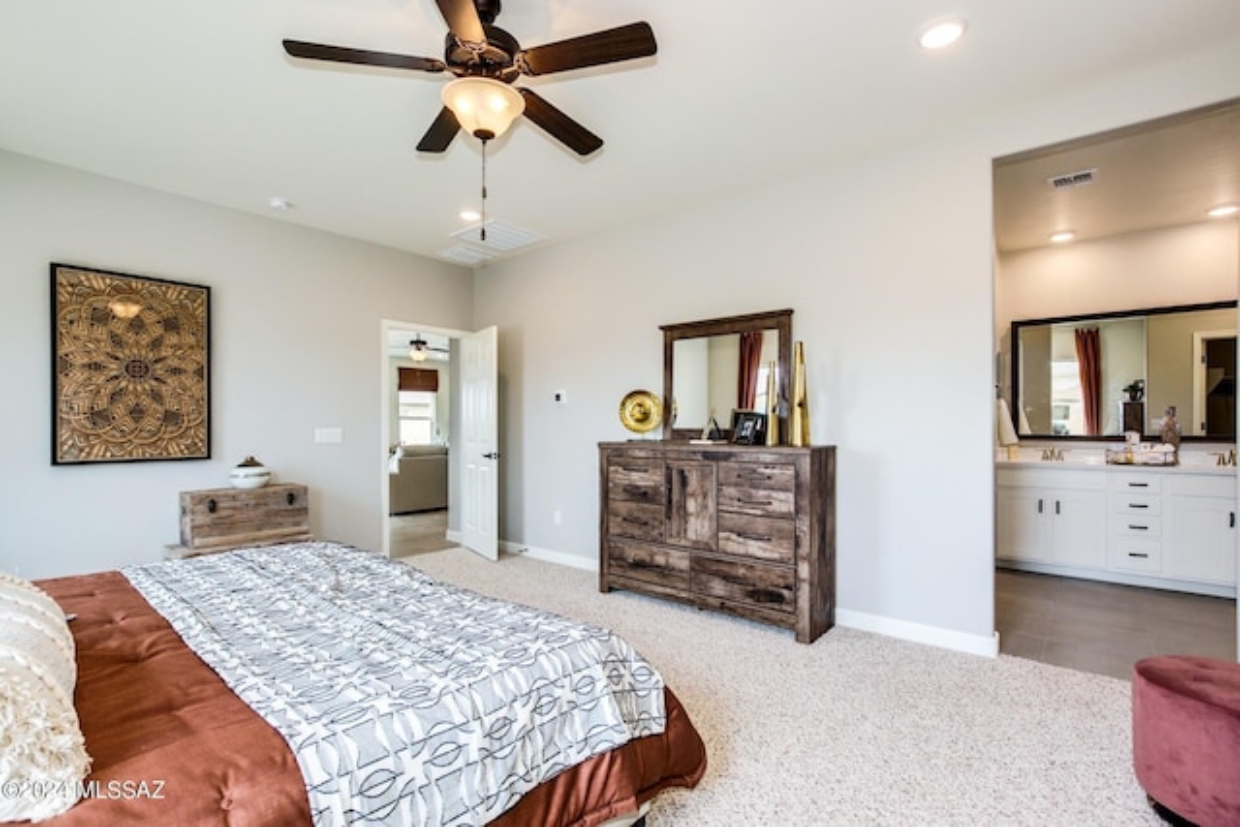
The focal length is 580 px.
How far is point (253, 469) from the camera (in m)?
4.082
